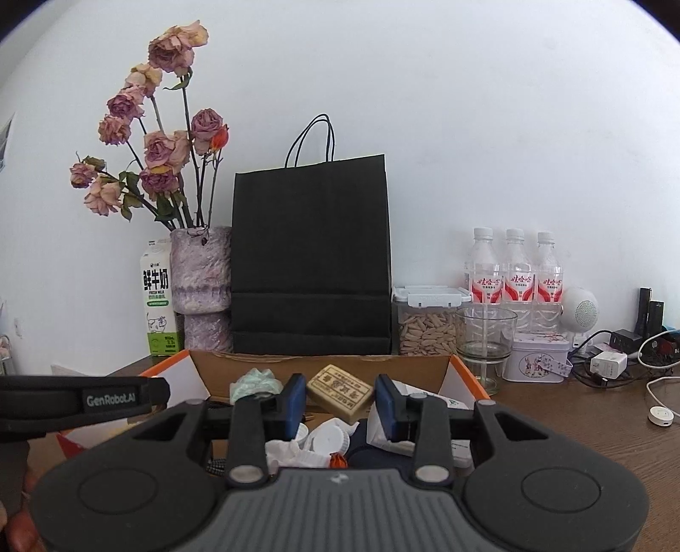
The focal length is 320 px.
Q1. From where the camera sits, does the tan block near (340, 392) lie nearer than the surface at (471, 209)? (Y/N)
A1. Y

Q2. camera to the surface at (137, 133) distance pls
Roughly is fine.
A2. 60 centimeters

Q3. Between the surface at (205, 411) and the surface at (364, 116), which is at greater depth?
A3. The surface at (364, 116)

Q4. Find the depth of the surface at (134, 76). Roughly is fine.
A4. 34 centimeters

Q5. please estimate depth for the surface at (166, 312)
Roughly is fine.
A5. 55 centimeters

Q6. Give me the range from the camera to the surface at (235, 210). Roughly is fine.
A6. 48 centimeters

